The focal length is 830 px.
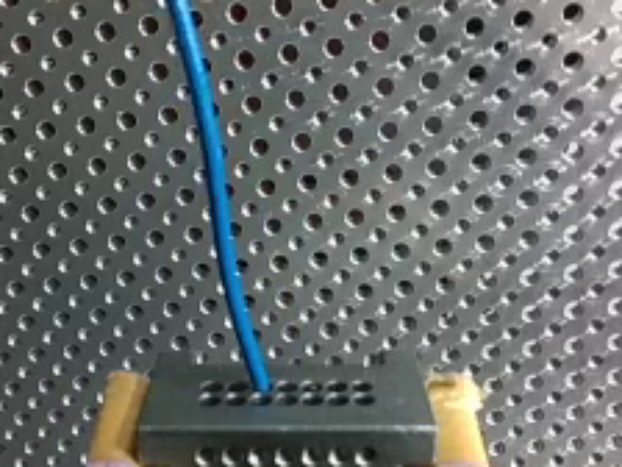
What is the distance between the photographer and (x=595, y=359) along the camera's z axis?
1.394ft

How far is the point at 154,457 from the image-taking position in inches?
4.32

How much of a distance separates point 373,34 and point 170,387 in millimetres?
281

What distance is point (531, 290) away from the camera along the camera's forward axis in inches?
16.13

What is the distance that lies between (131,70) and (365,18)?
107 mm

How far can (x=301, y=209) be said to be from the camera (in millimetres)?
402

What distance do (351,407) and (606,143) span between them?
30.2cm

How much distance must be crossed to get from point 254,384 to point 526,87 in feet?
0.95

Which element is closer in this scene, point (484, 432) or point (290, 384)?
point (290, 384)

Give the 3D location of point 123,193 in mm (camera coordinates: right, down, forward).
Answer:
(-91, -20, 405)

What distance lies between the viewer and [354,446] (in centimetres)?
10.9

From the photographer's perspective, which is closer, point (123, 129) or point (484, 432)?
point (123, 129)

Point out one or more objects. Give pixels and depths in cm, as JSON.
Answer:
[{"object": "connector", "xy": [284, 437], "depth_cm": 10.8}]

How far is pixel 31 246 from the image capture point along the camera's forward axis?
0.42 meters

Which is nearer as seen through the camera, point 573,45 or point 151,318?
point 573,45

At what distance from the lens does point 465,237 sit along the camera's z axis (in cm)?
40.2

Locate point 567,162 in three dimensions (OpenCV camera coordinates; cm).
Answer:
(11.5, -3.2, 38.5)

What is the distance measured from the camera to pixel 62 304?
0.43 metres
